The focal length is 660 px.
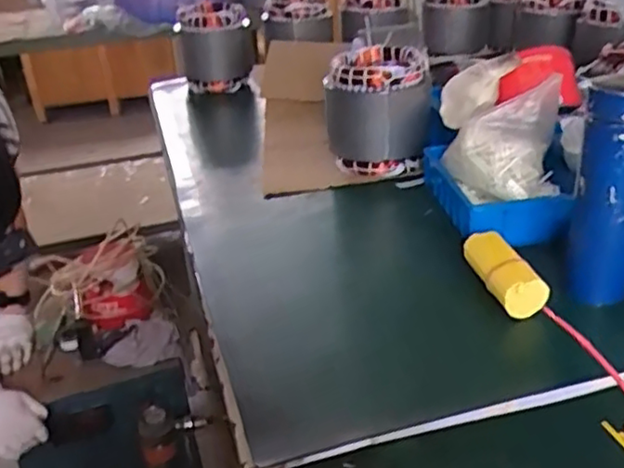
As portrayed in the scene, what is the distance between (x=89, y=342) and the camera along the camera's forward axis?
50.45 inches

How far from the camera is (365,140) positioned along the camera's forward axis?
3.274ft

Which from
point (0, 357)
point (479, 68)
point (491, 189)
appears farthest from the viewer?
point (0, 357)

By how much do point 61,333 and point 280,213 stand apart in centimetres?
61.7

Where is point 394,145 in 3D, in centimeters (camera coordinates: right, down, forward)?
(12.6, -13.6, 100.6)

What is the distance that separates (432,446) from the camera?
0.521m

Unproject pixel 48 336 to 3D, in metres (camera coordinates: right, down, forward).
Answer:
(-0.544, 0.212, 1.375)

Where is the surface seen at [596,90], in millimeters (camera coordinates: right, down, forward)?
(264, -133, 606)

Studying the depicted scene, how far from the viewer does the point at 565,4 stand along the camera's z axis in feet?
4.809

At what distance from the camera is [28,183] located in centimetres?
262.7

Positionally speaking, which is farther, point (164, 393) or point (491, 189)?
point (164, 393)

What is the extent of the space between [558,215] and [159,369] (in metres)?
0.780

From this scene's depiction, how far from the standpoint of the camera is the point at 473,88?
3.029ft

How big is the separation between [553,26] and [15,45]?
140.1cm

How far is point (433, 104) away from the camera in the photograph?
101.3 cm

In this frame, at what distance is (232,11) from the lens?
1.444 m

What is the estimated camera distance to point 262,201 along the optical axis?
94.8 centimetres

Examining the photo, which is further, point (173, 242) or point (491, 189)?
point (173, 242)

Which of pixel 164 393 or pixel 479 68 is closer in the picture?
pixel 479 68

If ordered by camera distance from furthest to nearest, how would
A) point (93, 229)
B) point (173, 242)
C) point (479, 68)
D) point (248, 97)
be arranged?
point (93, 229) > point (173, 242) > point (248, 97) > point (479, 68)

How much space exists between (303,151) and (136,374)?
0.510 meters

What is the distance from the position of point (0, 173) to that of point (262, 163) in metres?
0.408

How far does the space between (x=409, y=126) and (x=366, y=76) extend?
4.56 inches
